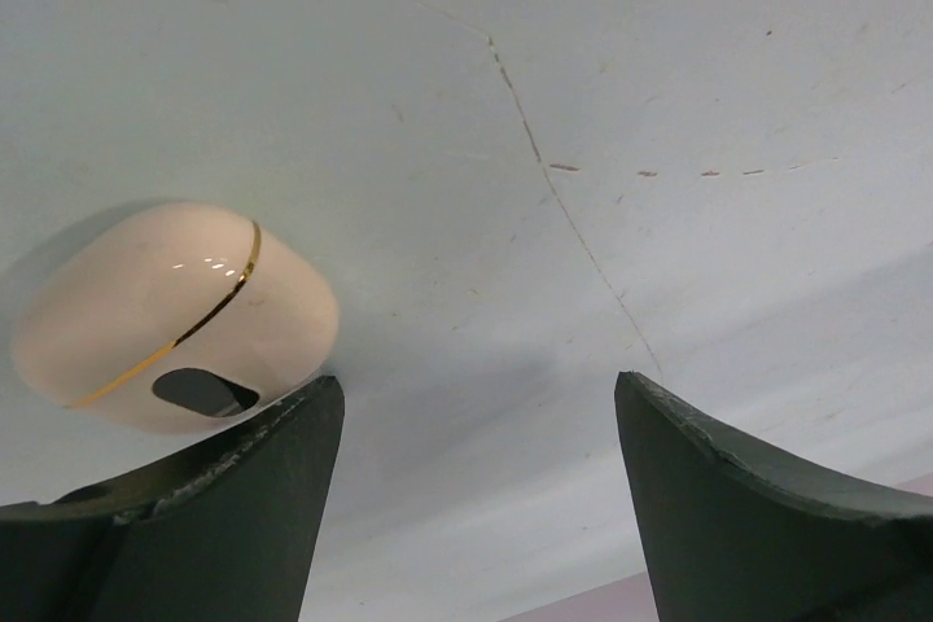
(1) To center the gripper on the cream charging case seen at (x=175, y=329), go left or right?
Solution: left
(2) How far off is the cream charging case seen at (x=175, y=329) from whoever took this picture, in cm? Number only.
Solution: 9.2
